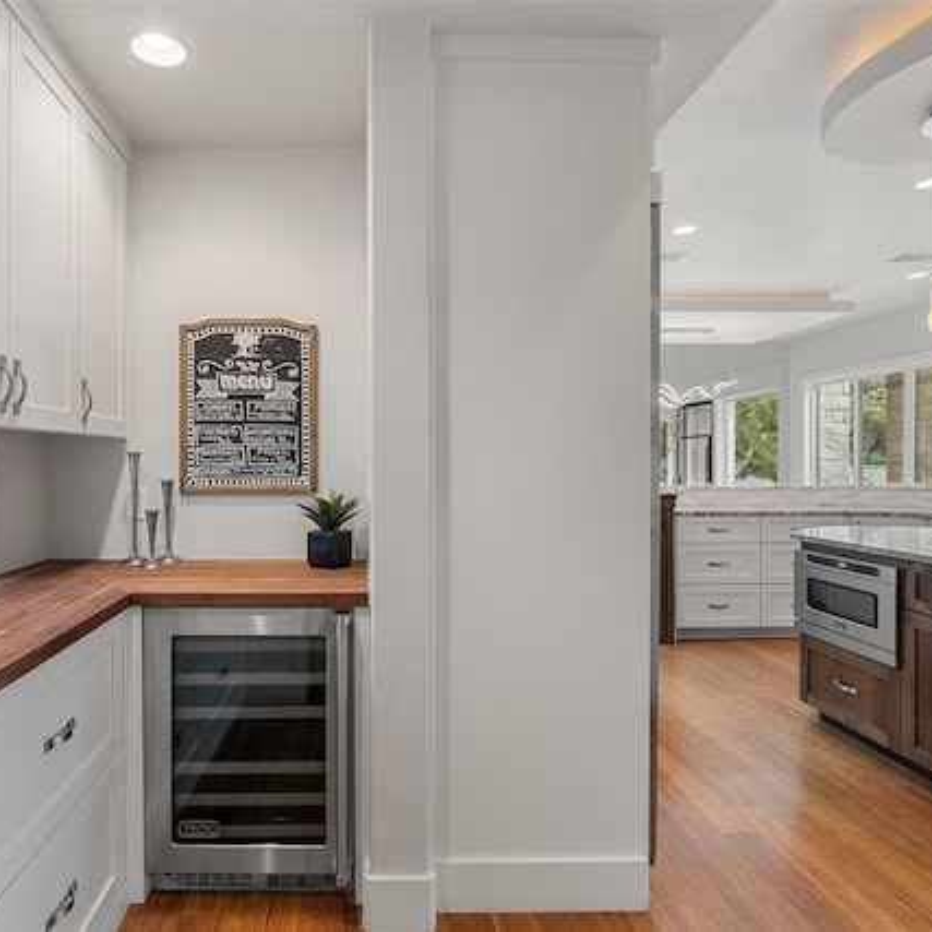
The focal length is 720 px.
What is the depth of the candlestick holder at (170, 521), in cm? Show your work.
Edges: (168, 478), (170, 563)
Physical size ≈ 31.8 cm
Apparent size = sqrt((170 - 168)^2 + (563 - 478)^2) = 85 px
Depth = focal length * physical size / apparent size = 720 * 31.8 / 85 = 269.4 cm
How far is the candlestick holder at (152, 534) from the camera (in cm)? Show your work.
Edges: (151, 508), (151, 567)
Physical size ≈ 21.3 cm
Apparent size = 567 - 508 = 59 px
Depth = focal length * physical size / apparent size = 720 * 21.3 / 59 = 259.9 cm
